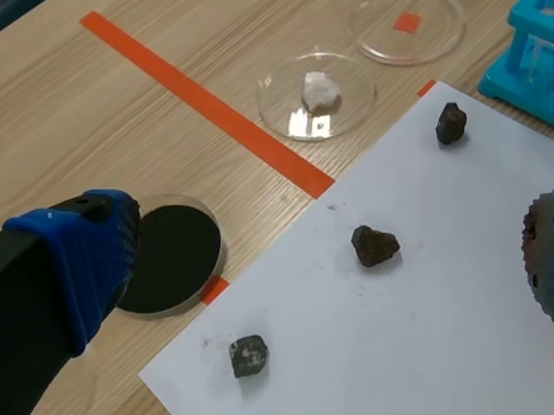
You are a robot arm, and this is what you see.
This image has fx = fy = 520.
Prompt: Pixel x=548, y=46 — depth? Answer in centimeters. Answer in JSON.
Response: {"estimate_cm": 37.3}

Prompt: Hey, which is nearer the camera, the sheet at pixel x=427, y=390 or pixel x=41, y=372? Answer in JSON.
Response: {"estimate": "pixel x=41, y=372"}

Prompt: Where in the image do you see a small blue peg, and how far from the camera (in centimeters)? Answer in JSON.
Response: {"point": null, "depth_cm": null}

